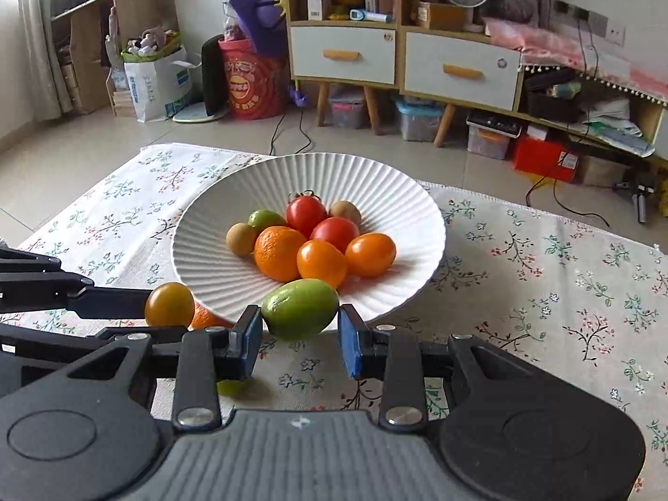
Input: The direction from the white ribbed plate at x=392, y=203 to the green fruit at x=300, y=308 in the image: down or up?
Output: down
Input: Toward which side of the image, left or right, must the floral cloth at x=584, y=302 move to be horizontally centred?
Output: left
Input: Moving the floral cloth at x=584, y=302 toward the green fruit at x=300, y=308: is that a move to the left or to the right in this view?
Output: left
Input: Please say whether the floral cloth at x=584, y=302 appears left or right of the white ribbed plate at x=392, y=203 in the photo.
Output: right
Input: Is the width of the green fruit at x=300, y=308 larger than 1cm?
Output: yes
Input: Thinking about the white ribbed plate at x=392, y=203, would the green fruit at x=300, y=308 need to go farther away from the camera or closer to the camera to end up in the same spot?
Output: farther
